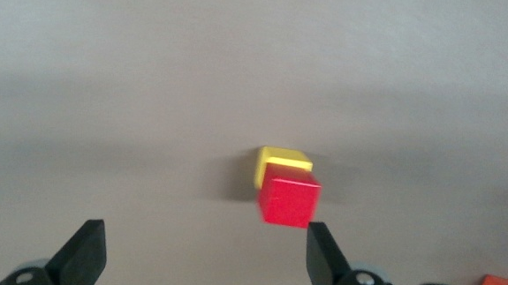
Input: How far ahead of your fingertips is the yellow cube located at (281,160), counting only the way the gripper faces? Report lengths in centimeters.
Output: 22.3
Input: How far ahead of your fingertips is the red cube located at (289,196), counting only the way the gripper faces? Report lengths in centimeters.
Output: 17.9
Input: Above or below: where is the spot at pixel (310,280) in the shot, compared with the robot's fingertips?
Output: below
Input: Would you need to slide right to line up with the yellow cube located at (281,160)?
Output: yes
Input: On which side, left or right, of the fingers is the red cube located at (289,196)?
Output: right
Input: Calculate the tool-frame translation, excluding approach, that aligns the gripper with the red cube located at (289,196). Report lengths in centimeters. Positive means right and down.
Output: (7.2, 3.8)
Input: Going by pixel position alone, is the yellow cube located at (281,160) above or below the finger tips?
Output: above
